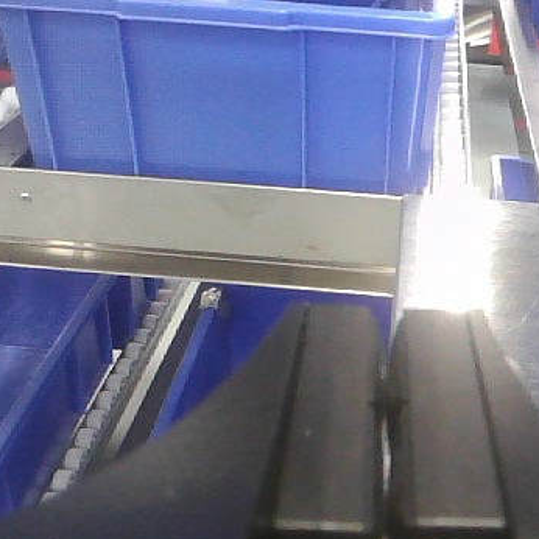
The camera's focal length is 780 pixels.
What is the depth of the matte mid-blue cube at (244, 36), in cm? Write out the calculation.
Actual span ≈ 31.3 cm
Opposite edges: (1, 19), (441, 51)
Span in the image = √((441 - 1)² + (51 - 19)²) = 441 px
Depth = focal length · actual span / span in the image = 780 · 31.3 / 441 = 55.4 cm
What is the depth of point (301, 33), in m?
0.532
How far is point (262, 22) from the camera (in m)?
0.515
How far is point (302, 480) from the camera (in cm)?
7.9
